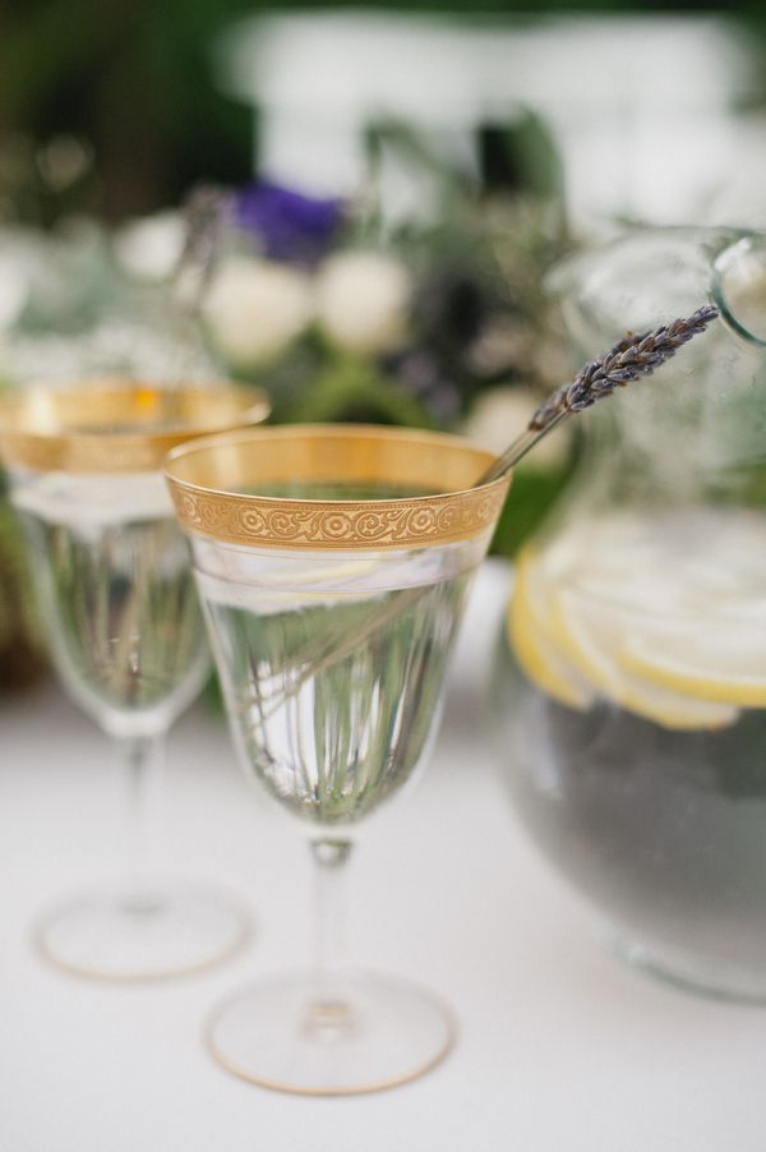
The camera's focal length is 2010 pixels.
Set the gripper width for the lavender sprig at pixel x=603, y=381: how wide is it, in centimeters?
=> 0.9 centimeters.
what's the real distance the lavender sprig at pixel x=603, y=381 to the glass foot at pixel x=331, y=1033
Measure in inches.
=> 7.8 inches.
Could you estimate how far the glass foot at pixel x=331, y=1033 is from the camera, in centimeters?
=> 54.8 centimeters.
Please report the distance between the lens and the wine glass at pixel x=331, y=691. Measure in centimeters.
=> 50.1 centimeters.
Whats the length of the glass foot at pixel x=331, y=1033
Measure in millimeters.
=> 67 millimeters.
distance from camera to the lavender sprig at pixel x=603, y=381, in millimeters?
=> 471 millimeters.
